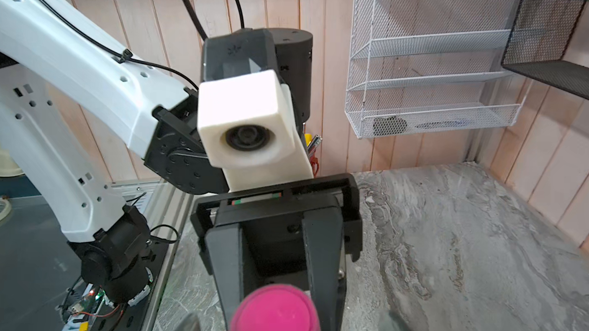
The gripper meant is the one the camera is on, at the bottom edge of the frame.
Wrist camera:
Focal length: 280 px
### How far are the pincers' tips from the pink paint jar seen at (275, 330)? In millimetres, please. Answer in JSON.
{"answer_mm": 9}

